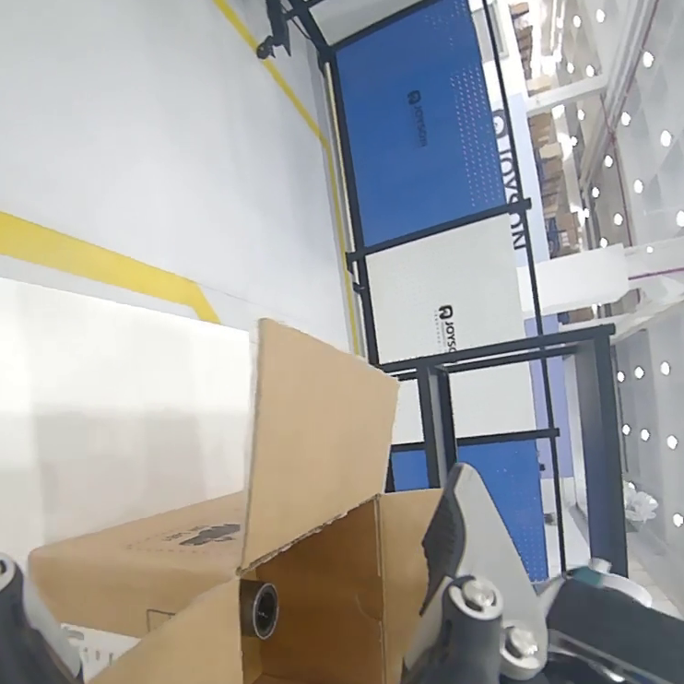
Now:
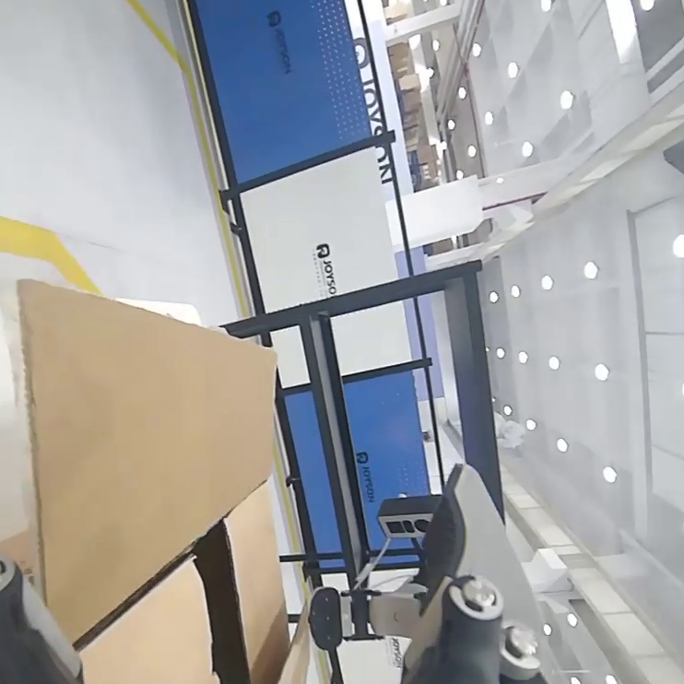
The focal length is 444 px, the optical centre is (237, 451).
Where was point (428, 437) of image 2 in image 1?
[550, 520]
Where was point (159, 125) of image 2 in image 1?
[297, 194]
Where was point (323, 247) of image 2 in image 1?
[446, 308]
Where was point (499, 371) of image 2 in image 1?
[642, 454]
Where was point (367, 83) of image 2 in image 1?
[504, 152]
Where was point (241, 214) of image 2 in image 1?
[365, 274]
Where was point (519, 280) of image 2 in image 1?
[670, 356]
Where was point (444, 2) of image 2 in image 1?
[591, 73]
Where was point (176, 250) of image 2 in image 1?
[300, 304]
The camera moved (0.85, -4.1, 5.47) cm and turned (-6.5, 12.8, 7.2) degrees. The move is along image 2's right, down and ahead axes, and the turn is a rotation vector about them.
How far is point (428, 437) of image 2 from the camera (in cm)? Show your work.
In image 1: (550, 520)
Lens distortion: too large to triangulate
Estimated depth ≈ 298.7 cm
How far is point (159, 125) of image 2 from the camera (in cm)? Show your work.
In image 1: (297, 194)
Lens distortion: too large to triangulate
Estimated depth ≈ 218.4 cm
